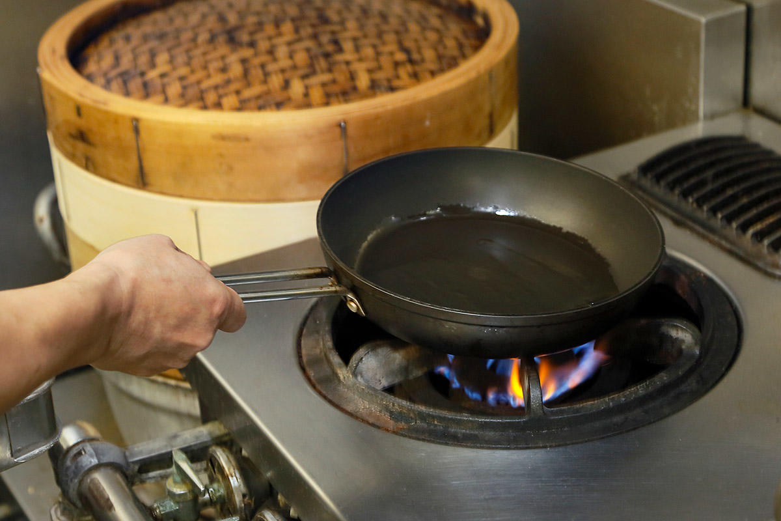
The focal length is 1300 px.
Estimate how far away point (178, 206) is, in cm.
116.9
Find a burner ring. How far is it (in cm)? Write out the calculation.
Location: (535, 412)
Edges: (323, 396), (733, 359)
Size in pixels = sqrt((733 - 323)^2 + (396 - 359)^2) = 412 px
True size ≈ 30.1 cm
Depth = focal length * true size / size in pixels = 1300 * 30.1 / 412 = 95.0 cm
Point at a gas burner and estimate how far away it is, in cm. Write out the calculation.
Location: (536, 385)
Edges: (317, 391), (737, 351)
Size in pixels = sqrt((737 - 317)^2 + (391 - 351)^2) = 422 px
True size ≈ 32.8 cm
Depth = focal length * true size / size in pixels = 1300 * 32.8 / 422 = 101.0 cm
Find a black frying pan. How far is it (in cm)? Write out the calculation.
Location: (479, 275)
Edges: (220, 279), (660, 254)
Size in pixels = sqrt((660 - 220)^2 + (279 - 254)^2) = 441 px
True size ≈ 35.3 cm
Depth = focal length * true size / size in pixels = 1300 * 35.3 / 441 = 104.1 cm
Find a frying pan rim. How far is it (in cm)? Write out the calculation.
Location: (496, 316)
Edges: (319, 226), (663, 257)
Size in pixels = sqrt((663 - 319)^2 + (257 - 226)^2) = 345 px
True size ≈ 24.1 cm
Depth = focal length * true size / size in pixels = 1300 * 24.1 / 345 = 90.8 cm
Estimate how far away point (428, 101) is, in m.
1.154
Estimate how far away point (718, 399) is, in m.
0.953
